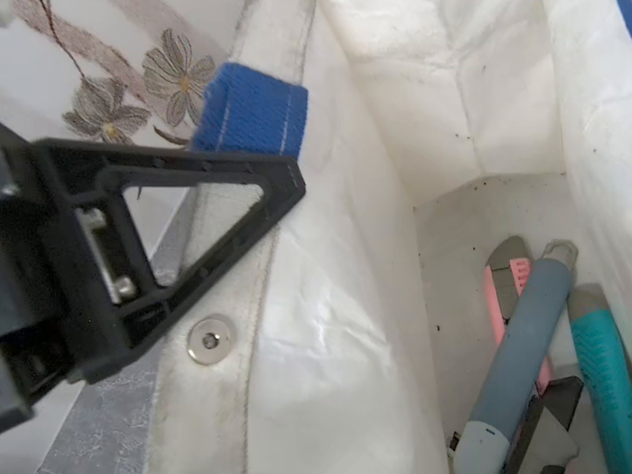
Depth ordering question: the surface at 586,162 in front of the teal knife at pixel 608,396 relative to the camera? Return a boolean. Answer: True
In this picture, how far from the camera is the grey-blue knife at pixel 516,367, in m? Answer: 0.281 metres
What's farther from the viewpoint: the pink knife at pixel 504,290 or the pouch at pixel 332,349? Answer: The pink knife
Depth estimate for the surface at 83,231, please. (Unit: m) Answer: 0.146 metres
Please determine how far apart the surface at 155,171 and the grey-blue knife at pixel 516,367 are. (Unit: m) Answer: 0.225 metres
depth check: the surface at 158,43 vs the surface at 518,74, which is farther Answer: The surface at 158,43
Say which is nearer to the lens: the surface at 511,279 or the surface at 155,171. Answer: The surface at 155,171
Camera distance of the surface at 211,166, in m? Answer: 0.170 metres
